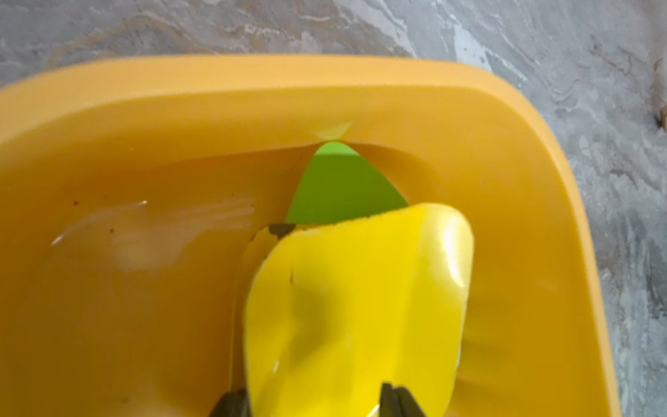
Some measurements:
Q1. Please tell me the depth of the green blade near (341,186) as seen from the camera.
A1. The depth is 12.9 cm.

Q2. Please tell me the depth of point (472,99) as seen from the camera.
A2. The depth is 10.2 cm.

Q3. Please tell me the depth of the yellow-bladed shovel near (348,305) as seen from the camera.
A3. The depth is 10.7 cm.

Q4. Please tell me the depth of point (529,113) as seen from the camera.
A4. The depth is 10.8 cm.

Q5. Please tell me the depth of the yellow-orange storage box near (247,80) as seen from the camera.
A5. The depth is 6.9 cm.

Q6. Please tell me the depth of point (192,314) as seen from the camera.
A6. The depth is 12.0 cm.

